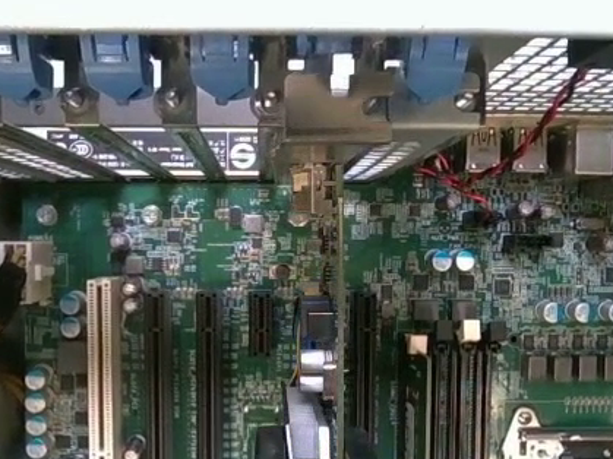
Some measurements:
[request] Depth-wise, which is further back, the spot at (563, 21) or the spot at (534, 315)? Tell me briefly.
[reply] The spot at (534, 315) lies farther out.
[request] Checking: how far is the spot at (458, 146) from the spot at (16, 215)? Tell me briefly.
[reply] Just about 7.0 in.
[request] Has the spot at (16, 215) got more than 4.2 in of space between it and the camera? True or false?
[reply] True.
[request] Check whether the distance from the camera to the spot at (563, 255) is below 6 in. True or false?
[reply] False.
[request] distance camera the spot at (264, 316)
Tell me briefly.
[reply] Its depth is about 8.9 in.
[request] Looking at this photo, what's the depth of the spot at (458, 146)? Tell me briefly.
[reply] Around 8.8 in.
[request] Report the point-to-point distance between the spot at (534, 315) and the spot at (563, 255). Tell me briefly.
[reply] Close to 1.1 in.
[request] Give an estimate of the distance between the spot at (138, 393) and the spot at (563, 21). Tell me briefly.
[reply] 7.8 in or so.
